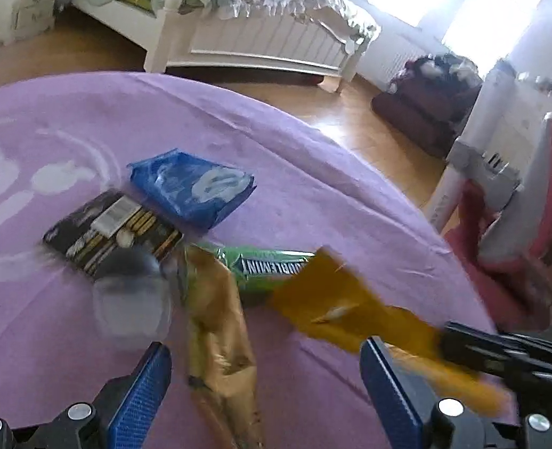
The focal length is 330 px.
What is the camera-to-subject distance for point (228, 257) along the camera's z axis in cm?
16.1

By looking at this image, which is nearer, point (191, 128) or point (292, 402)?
point (292, 402)

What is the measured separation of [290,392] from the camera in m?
0.143

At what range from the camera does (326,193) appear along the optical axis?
0.913 feet

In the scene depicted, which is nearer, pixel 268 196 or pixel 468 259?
pixel 268 196

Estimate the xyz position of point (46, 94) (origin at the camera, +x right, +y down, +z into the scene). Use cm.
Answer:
(-19.8, -12.2, 22.0)

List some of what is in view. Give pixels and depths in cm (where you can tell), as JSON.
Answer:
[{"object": "blurred clear cup", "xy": [133, 299]}, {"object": "gold wrapper", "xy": [221, 359], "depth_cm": 12.5}, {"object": "black card", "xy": [114, 233], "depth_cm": 16.1}, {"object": "blue packet", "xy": [192, 185], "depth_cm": 19.2}]

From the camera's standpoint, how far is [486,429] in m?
0.060

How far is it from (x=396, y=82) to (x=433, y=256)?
9.376 feet

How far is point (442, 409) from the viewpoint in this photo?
65 millimetres

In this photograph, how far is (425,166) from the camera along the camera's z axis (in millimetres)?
2298

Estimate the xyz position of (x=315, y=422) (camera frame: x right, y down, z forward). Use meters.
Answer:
(0.020, 0.094, 0.136)

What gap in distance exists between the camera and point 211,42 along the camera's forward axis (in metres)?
1.456

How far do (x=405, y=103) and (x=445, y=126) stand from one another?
39.1 cm

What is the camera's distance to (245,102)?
0.333 meters

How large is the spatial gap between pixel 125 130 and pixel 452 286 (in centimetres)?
30.3

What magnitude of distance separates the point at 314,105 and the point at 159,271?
2.197m

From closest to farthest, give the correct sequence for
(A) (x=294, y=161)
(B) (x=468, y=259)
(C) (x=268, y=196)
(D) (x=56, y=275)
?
(D) (x=56, y=275) < (C) (x=268, y=196) < (A) (x=294, y=161) < (B) (x=468, y=259)
